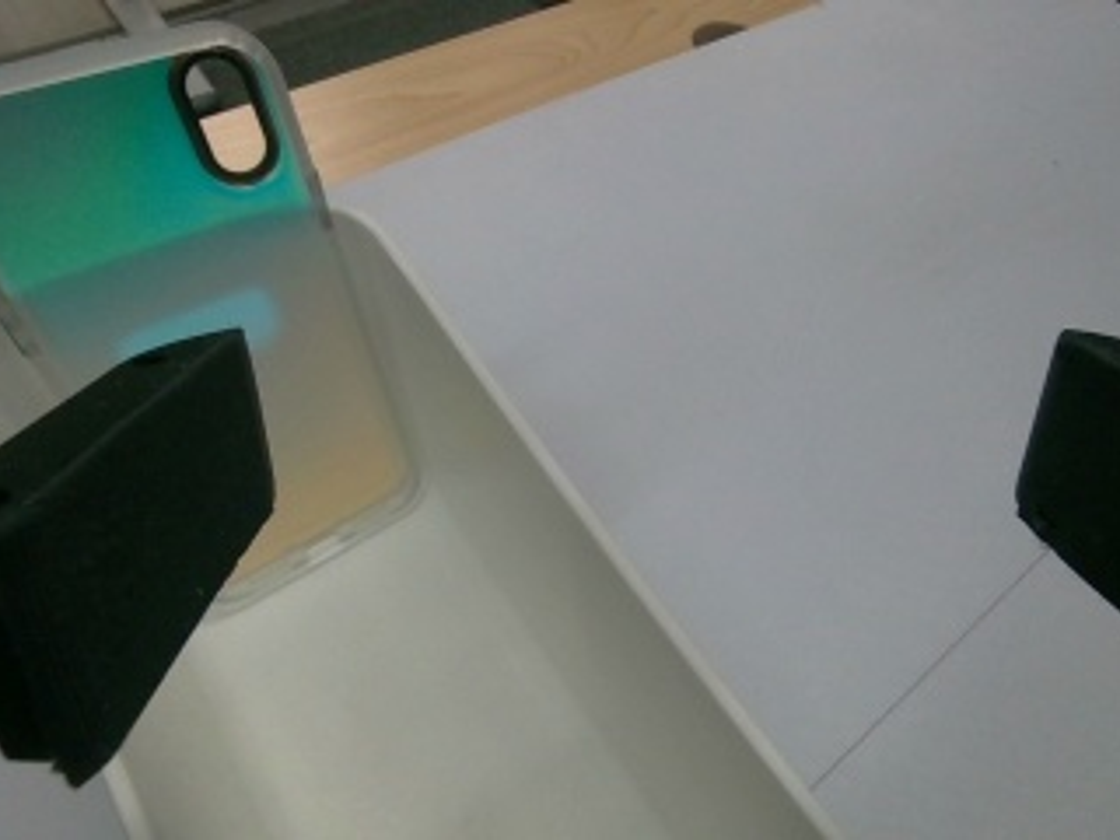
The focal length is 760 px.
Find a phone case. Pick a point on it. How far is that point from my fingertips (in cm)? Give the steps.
Where the fingertips would meet: pixel (628, 387), depth ≈ 10.8 cm
Phone case: pixel (134, 243), depth ≈ 17.3 cm
Forward = object depth - fingertip depth = 17.3 - 10.8 = 6.5 cm
Right of the fingertips ≈ -11.0 cm
Down from the fingertips ≈ -3.6 cm
Distance = sqrt(forward^2 + right^2 + down^2) = sqrt(6.5^2 + (-11.0)^2 + (-3.6)^2) = 13.3 cm
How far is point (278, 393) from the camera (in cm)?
21.3
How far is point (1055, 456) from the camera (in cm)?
8.4
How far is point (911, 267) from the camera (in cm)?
34.6
